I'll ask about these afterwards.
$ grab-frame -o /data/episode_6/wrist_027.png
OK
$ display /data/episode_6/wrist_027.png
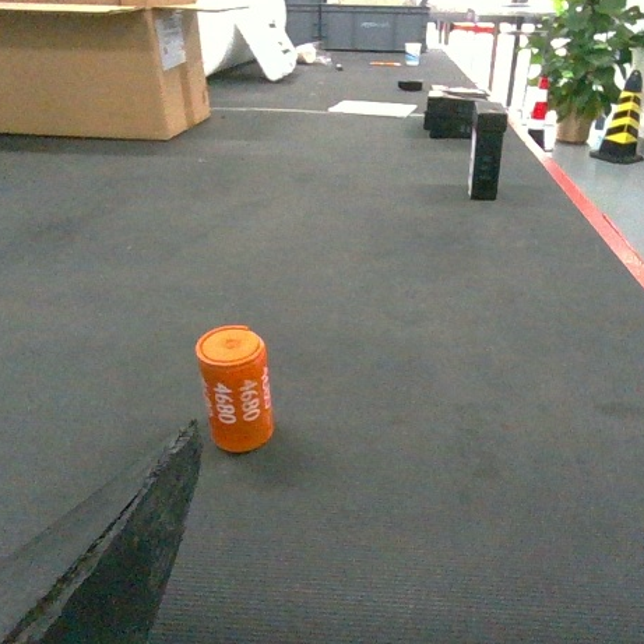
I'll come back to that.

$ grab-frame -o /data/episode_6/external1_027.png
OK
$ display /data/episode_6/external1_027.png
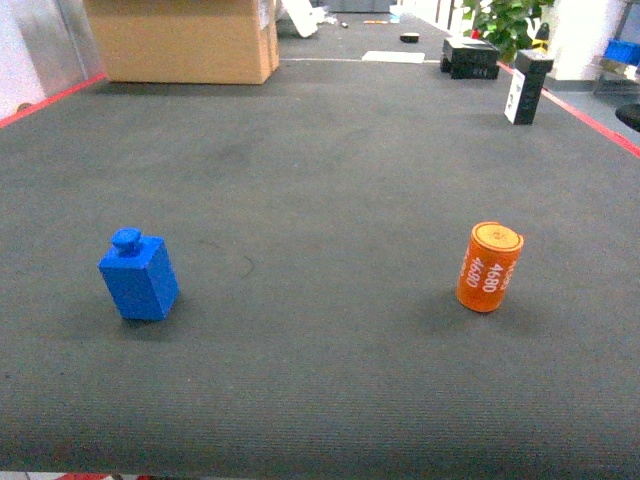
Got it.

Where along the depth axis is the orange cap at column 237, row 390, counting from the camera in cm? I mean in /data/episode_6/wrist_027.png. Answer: 36.7 centimetres
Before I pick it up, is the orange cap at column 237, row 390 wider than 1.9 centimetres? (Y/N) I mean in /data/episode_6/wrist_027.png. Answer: Y
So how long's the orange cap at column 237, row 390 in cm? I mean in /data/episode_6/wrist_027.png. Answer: 8.9 centimetres
